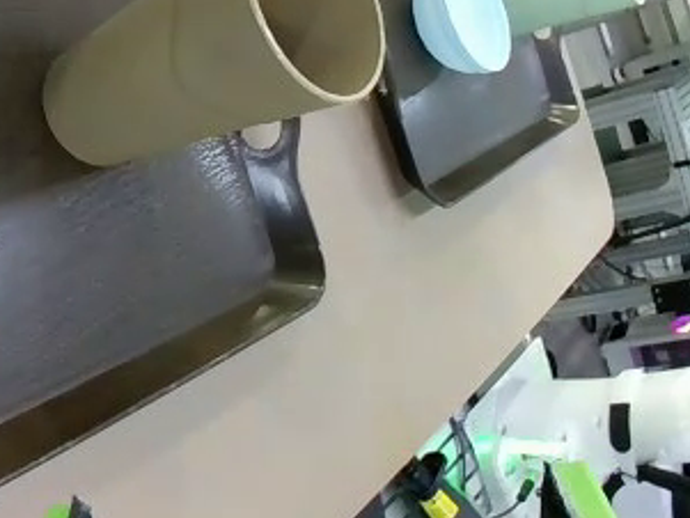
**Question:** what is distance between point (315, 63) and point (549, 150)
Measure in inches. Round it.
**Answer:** It comes to 28 in.

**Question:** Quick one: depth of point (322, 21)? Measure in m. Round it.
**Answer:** 0.37 m, roughly.

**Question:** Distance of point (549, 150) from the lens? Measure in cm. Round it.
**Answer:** I'd say 102 cm.

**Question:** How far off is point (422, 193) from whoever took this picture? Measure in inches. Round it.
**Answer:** I'd say 31 in.

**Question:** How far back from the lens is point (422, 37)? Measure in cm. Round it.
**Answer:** Estimated at 72 cm.

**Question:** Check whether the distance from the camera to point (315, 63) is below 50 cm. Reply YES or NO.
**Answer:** YES.

